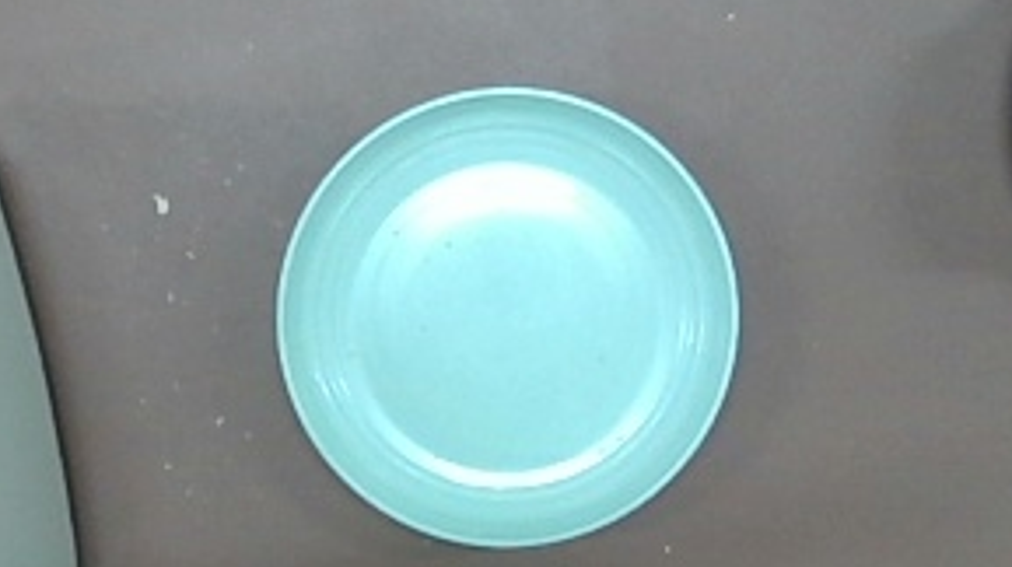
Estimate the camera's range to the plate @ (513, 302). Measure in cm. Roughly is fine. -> approximately 60 cm
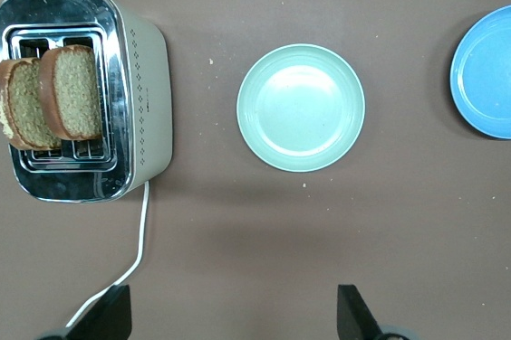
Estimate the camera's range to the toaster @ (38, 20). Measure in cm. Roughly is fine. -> approximately 39 cm
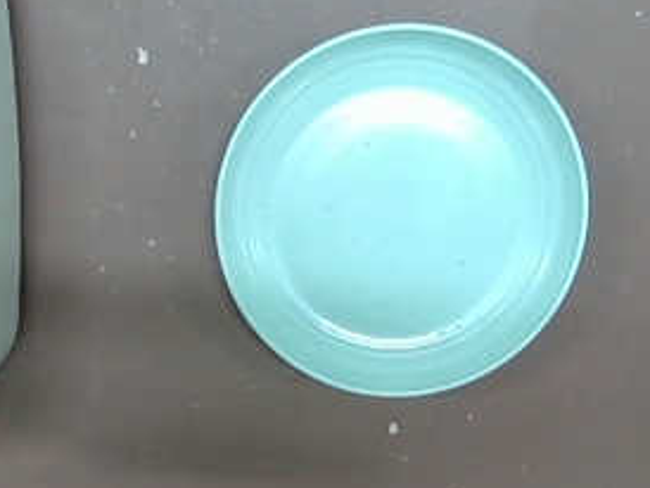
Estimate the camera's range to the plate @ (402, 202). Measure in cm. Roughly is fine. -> approximately 51 cm
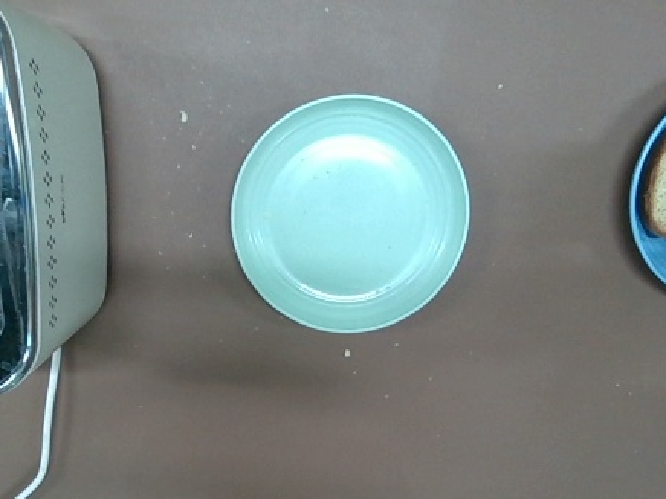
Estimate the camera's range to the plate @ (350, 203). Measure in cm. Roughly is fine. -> approximately 51 cm
